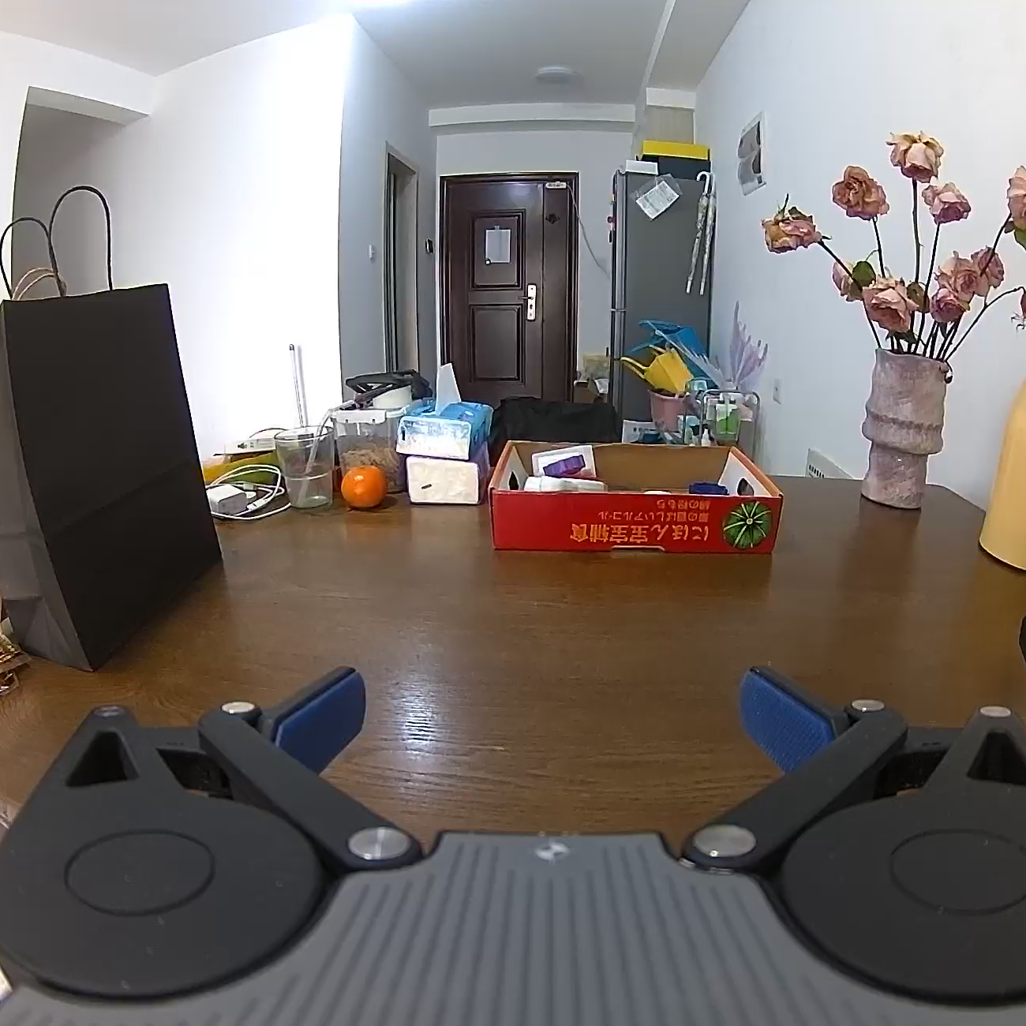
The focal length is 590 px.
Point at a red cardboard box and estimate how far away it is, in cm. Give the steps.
Location: (620, 518)
Edge pixels: (489, 495), (782, 501)
Span in the image = √((782 - 489)² + (501 - 495)²) = 293 px
True span ≈ 32.3 cm
Depth = focal length · true span / span in the image = 590 · 32.3 / 293 = 65.0 cm
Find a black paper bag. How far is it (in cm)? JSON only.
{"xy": [73, 404], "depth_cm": 37.4}
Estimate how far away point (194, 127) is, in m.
2.274
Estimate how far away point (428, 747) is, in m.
0.362
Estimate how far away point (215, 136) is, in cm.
230.6
